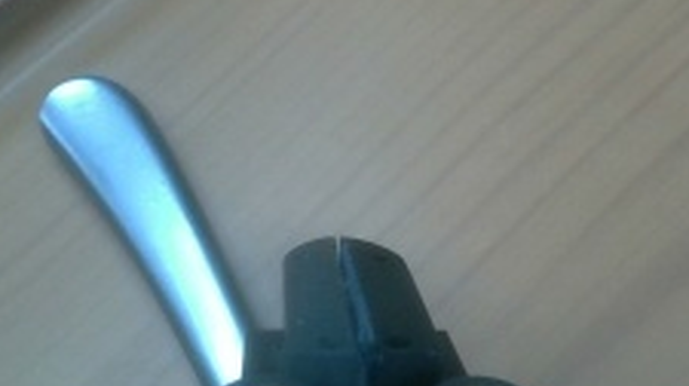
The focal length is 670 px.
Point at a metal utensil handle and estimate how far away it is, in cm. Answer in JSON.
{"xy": [136, 215], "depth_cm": 11.9}
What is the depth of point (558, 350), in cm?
11.3
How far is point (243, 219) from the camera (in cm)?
12.3
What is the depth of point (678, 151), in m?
0.126
